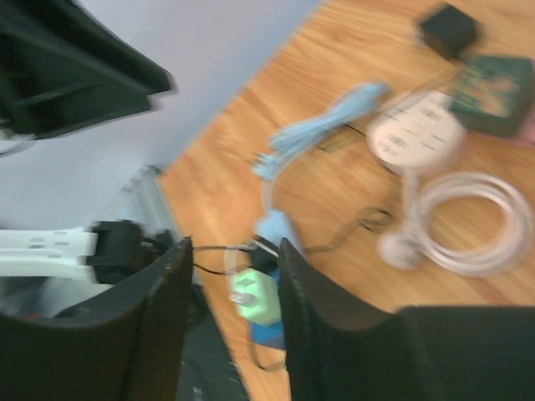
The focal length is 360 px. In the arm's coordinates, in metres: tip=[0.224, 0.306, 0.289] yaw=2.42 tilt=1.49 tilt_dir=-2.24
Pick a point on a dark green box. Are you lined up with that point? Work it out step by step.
Dark green box: pixel (496, 95)
Where the gripper would land if lowered straight down: (409, 357)
Offset right in the image ≈ 0.140 m
Offset up in the image ≈ 0.177 m
Image right, in the arm's axes = (cos(yaw), sin(yaw)) = (cos(2.42), sin(2.42)) = (-0.751, 0.661)
Image up, in the arm's axes = (-sin(yaw), cos(yaw)) = (-0.661, -0.751)
Move = offset right × image right + offset up × image up = 0.140 × (-0.751, 0.661) + 0.177 × (-0.661, -0.751) = (-0.222, -0.040) m
Goal = tip + move = (0.224, 0.306) + (-0.222, -0.040) = (0.002, 0.266) m
Length of the move = √((-0.222)² + (-0.040)²) = 0.226 m
Lined up (within 0.02 m)? 0.226 ≥ 0.02, so no
